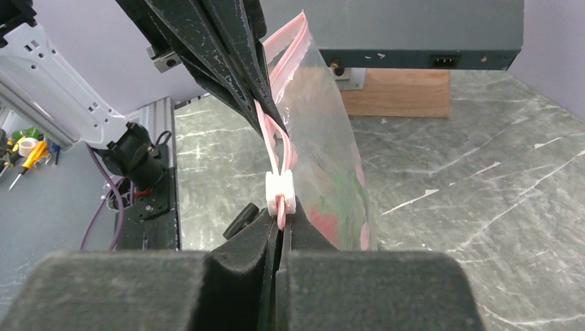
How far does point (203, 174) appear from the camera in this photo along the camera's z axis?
61.9cm

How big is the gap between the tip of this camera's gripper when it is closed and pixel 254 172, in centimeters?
44.7

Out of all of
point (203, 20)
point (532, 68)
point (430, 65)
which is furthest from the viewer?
point (532, 68)

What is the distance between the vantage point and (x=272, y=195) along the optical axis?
118 millimetres

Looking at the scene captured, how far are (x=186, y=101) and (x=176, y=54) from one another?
0.703 metres

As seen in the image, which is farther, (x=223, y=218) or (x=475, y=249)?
(x=223, y=218)

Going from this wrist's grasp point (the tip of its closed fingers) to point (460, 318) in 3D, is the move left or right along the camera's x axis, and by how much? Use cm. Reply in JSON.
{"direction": "right", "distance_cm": 2.2}

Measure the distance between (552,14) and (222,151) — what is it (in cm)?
63.4

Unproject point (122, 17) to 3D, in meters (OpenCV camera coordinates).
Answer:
(-0.395, -0.330, 0.668)

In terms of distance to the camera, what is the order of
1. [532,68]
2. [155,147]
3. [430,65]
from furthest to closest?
[155,147], [532,68], [430,65]

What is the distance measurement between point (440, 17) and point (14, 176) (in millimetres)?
1017

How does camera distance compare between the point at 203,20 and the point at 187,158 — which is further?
the point at 187,158

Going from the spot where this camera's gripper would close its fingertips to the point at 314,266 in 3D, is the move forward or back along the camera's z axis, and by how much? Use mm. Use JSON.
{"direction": "back", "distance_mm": 117}

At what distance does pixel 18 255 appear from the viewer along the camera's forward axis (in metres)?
0.594

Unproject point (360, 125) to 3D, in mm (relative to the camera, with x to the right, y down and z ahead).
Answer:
(125, -78, 601)

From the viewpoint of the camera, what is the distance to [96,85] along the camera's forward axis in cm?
75.3

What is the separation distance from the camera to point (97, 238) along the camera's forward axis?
574 millimetres

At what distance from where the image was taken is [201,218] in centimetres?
55.0

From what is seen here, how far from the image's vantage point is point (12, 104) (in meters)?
0.411

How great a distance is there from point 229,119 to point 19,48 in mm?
389

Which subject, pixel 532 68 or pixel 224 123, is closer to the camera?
pixel 532 68

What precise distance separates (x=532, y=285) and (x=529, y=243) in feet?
0.185

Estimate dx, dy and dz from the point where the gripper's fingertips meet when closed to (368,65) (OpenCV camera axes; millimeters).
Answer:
(97, -146, 234)

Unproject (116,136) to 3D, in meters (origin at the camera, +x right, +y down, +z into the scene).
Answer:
(-0.308, -0.048, 0.506)

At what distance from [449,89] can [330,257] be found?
2.126ft

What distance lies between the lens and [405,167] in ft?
1.688

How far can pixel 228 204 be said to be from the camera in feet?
1.820
